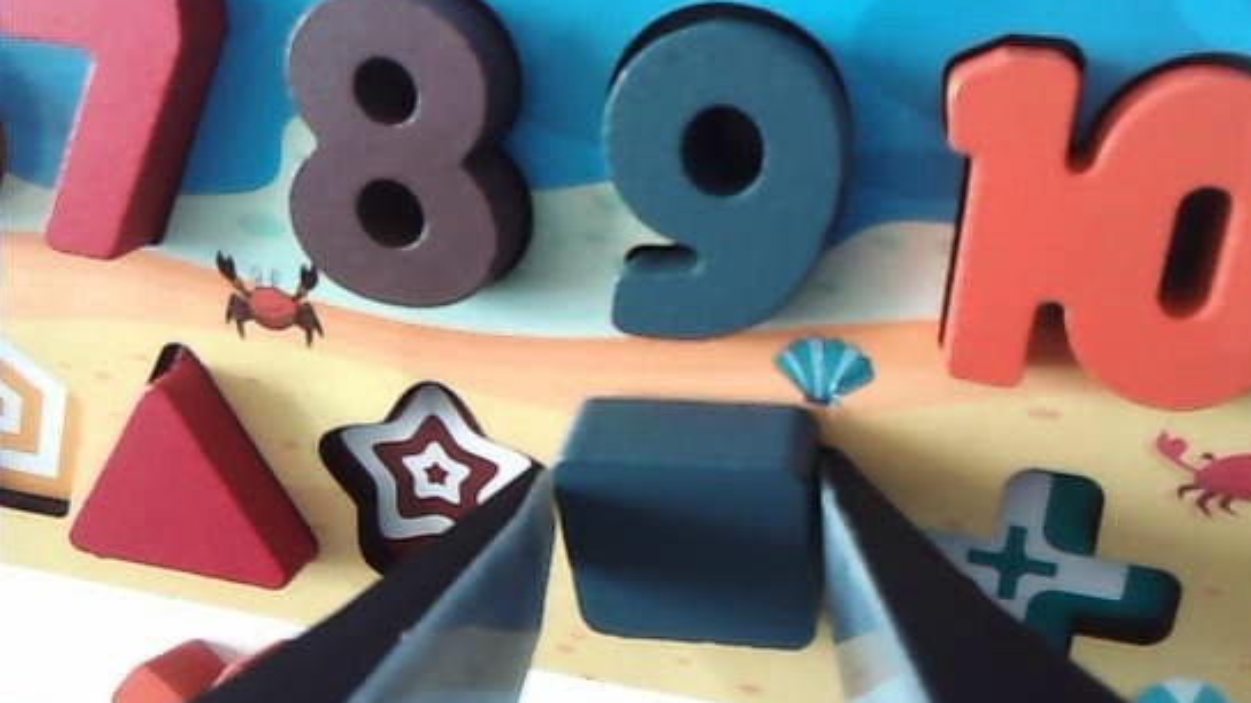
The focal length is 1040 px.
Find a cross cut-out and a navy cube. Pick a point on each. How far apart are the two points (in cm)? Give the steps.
Cross cut-out: pixel (1054, 554), depth ≈ 15.2 cm
Navy cube: pixel (691, 524), depth ≈ 11.6 cm
Gap in the image plane ≈ 5.2 cm
Depth gap = 15.2 - 11.6 = 3.6 cm
Straight-line distance = √(gap in the image plane² + depth gap²) = √(5.2² + 3.6²) = 6.3 cm
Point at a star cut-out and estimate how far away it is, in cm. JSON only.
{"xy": [428, 474], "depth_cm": 16.9}
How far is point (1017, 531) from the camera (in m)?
0.15
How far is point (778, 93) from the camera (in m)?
0.12
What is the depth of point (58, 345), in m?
0.17
